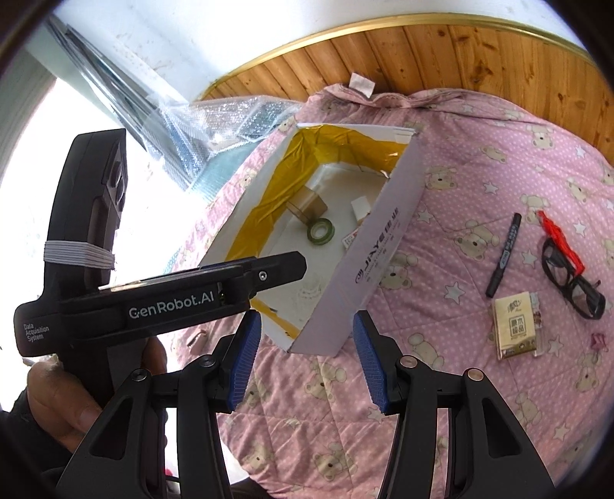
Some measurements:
distance from the pen at pixel (505, 256) to the surface at (249, 192): 40 cm.
measured depth of the surface at (443, 111): 36 cm.
sensor-to-pen at pixel (505, 256) distance: 23 cm.
true distance the surface at (209, 227) to the surface at (162, 367): 55 cm.
larger camera distance the surface at (249, 192) or the surface at (162, 367): The surface at (249, 192).
nearer to lens (the surface at (209, 227) / the surface at (393, 70)): The surface at (393, 70).
the surface at (447, 159) z-depth: 34 cm.
camera-to-surface at (232, 417) distance: 33 cm.
